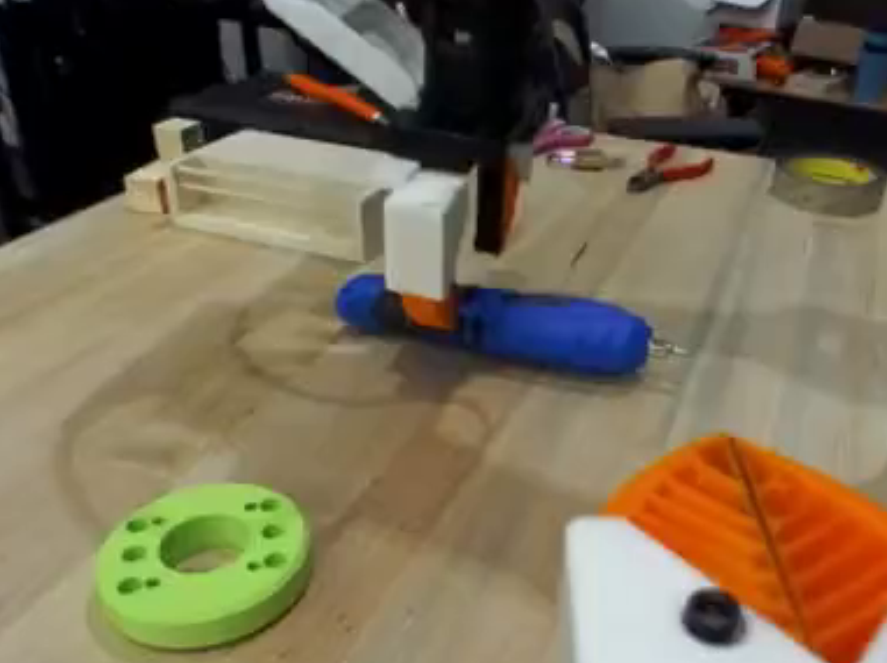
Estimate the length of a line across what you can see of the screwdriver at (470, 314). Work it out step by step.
True size ≈ 20.6 cm
Endpoints: (341, 289), (651, 350)
Size in the image = sqrt((651 - 341)^2 + (350 - 289)^2) = 316 px
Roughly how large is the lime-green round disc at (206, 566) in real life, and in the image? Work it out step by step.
True size ≈ 8.7 cm
Endpoints: (96, 566), (308, 566)
Size in the image = 308 - 96 = 212 px
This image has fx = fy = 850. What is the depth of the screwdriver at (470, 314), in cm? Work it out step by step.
Distance from the camera = focal length * true size / size in the image = 850 * 20.6 / 316 = 55.4 cm
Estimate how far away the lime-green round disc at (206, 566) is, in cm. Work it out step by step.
Distance from the camera = focal length * true size / size in the image = 850 * 8.7 / 212 = 34.9 cm
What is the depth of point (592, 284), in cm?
64.6
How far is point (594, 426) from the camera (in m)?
0.49
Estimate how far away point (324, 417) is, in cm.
48.8
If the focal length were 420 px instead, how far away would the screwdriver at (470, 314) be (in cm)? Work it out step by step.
Distance from the camera = focal length * true size / size in the image = 420 * 20.6 / 316 = 27.4 cm
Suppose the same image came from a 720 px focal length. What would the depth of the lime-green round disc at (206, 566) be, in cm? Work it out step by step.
Distance from the camera = focal length * true size / size in the image = 720 * 8.7 / 212 = 29.5 cm
